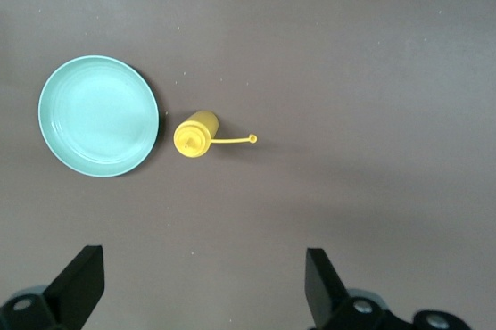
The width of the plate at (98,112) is 19.6 centimeters.
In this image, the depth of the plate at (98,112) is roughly 57.3 centimeters.
